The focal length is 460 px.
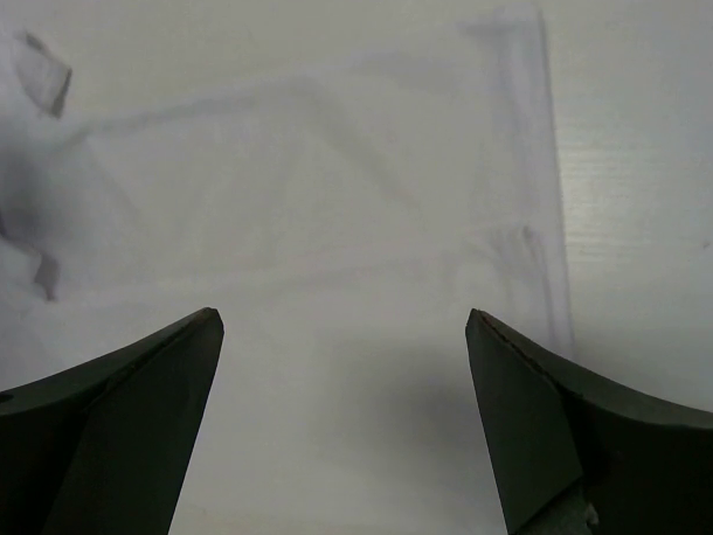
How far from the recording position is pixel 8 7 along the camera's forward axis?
38.1cm

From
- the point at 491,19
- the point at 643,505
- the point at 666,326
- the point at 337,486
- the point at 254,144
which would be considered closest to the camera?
the point at 643,505

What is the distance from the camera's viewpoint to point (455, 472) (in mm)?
247

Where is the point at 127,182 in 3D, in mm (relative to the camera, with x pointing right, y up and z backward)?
(-166, 62, -333)

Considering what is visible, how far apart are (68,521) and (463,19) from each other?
0.266m

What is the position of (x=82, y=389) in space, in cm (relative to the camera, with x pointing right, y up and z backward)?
(-4.9, -2.2, -8.1)

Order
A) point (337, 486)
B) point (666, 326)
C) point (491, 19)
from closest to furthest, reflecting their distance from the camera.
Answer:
point (666, 326) < point (491, 19) < point (337, 486)

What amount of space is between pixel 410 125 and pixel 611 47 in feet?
0.342

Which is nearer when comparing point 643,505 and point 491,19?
point 643,505

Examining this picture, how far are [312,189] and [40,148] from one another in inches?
9.83

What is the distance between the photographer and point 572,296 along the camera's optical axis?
226 mm

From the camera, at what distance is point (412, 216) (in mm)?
256

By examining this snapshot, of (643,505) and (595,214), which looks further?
(595,214)

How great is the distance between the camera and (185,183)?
314 mm

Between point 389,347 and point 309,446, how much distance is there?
8.3 centimetres

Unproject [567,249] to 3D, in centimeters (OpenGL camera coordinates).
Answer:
(10.5, 0.9, -22.6)

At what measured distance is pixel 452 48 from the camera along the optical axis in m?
0.247

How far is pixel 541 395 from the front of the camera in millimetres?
89

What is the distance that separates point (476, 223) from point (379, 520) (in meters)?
0.179

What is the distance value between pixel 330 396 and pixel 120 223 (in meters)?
0.201

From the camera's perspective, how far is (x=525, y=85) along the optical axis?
233 millimetres

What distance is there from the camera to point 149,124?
32.7cm

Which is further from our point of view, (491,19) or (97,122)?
(97,122)
